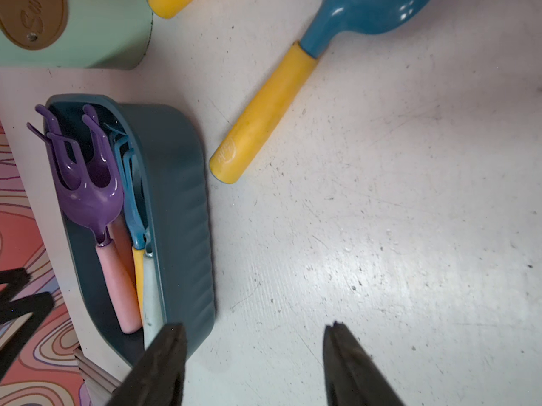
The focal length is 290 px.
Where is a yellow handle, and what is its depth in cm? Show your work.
Location: (263, 114)
Opposite edges: (218, 179), (306, 52)
Size in pixels = √((306 - 218)² + (179 - 52)²) = 155 px
Physical size ≈ 9.7 cm
Distance = focal length · physical size / size in pixels = 290 · 9.7 / 155 = 18.1 cm
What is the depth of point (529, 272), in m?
0.133
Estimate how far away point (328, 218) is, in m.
0.188
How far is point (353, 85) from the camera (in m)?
0.159
